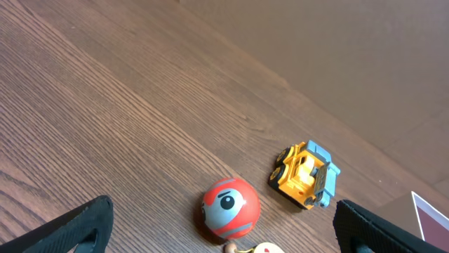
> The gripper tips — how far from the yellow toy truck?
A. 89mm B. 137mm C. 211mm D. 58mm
C
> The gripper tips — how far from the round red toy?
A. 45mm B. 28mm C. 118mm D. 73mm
C
